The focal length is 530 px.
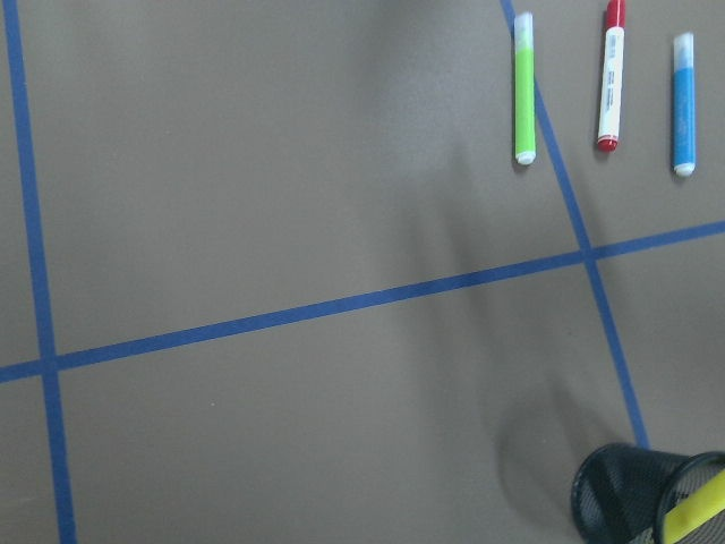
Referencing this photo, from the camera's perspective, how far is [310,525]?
35.4 cm

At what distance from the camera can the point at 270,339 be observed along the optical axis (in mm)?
375

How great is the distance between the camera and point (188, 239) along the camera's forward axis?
38.2 cm

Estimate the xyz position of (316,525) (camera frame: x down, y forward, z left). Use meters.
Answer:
(0.169, 0.354, 0.031)

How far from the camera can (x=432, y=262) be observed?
404mm

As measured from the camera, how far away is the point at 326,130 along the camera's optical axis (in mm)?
414

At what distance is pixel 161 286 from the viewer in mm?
372

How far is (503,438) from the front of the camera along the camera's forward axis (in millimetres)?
384

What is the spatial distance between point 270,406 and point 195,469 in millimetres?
63

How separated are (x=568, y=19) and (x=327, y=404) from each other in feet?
1.29

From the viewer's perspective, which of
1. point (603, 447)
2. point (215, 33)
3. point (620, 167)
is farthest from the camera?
point (620, 167)

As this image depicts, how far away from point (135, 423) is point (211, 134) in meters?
0.21

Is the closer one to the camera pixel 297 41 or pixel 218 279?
pixel 218 279

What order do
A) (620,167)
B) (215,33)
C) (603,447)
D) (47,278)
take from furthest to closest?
(620,167)
(215,33)
(603,447)
(47,278)

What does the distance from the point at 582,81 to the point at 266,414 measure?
0.38 meters

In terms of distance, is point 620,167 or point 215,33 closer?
point 215,33

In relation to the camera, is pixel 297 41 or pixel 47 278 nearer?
pixel 47 278

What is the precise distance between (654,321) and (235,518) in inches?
13.70

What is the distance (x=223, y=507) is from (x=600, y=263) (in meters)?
0.34

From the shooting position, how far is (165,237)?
380 mm

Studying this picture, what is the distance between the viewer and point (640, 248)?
0.43 meters

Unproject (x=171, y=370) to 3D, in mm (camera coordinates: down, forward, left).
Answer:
(66, 362, 131)

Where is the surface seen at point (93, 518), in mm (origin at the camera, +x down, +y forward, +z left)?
(157, 337, 173)
